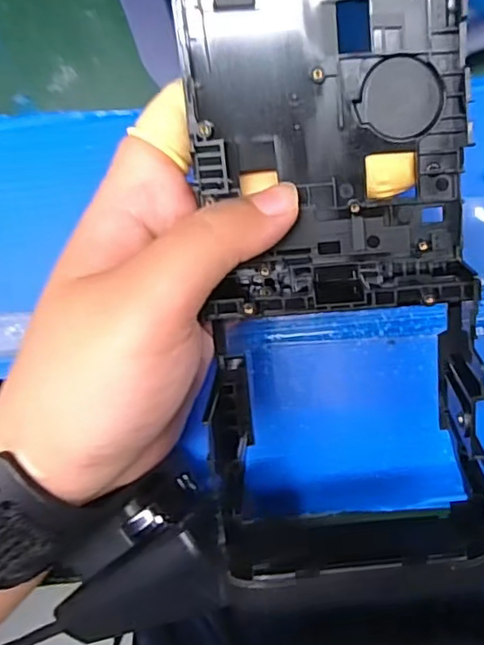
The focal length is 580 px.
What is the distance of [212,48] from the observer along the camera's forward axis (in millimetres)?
149

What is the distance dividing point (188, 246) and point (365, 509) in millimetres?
125

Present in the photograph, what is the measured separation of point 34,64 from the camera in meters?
0.223

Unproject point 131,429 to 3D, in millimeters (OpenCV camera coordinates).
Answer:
(-24, 24, 147)

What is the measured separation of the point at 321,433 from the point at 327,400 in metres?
0.012

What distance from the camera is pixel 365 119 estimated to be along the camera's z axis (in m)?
0.151

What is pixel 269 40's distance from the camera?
0.481 ft

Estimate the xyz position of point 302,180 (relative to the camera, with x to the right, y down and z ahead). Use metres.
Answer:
(0.018, -0.040, 0.157)

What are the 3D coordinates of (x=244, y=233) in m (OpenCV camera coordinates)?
(0.002, -0.024, 0.147)

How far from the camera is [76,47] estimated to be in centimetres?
21.9

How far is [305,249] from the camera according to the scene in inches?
6.43

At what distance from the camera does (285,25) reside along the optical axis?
0.145 m

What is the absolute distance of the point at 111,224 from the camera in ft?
0.510

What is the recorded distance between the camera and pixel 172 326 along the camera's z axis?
14.0 cm
